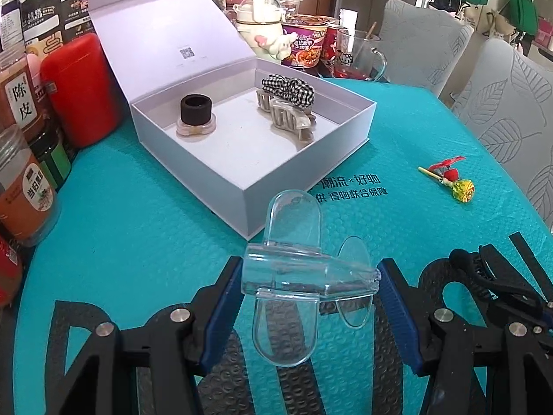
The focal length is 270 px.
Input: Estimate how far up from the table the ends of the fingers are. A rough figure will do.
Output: around 8 centimeters
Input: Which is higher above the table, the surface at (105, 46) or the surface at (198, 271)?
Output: the surface at (105, 46)
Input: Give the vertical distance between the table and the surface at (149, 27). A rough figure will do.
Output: around 13 centimeters
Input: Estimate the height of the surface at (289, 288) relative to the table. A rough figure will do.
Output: around 10 centimeters
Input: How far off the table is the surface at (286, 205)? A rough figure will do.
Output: around 10 centimeters
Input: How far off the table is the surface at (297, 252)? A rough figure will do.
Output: around 10 centimeters
